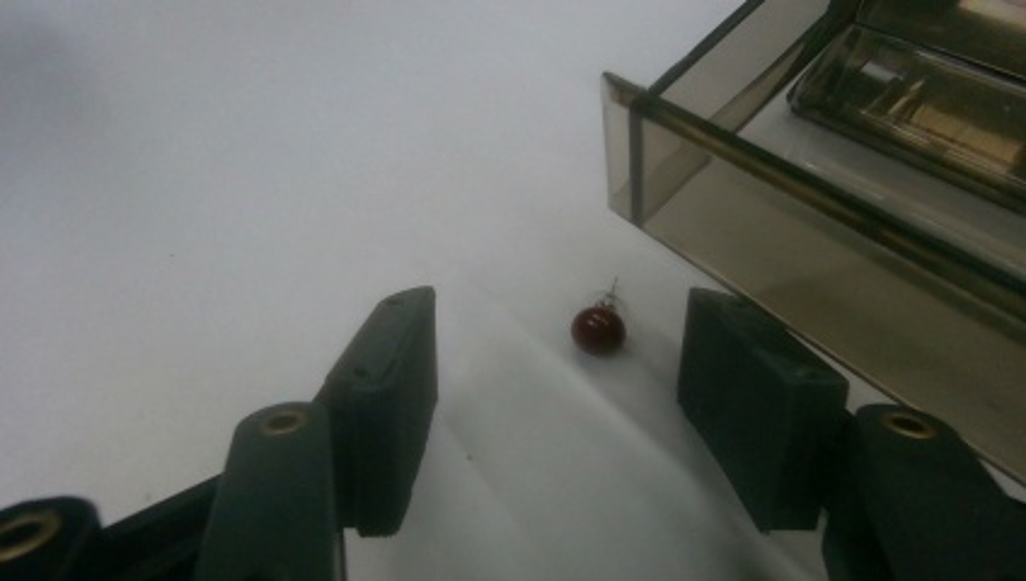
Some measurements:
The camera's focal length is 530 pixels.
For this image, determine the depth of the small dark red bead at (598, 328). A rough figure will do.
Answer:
0.11 metres
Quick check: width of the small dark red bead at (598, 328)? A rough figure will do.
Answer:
0.01 metres
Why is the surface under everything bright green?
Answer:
The surface isn't green; it is white or pale grey.
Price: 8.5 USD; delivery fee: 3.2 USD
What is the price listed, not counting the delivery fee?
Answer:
8.5 USD
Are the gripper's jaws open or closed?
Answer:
Open
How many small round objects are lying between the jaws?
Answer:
There is one small round object between the jaws.
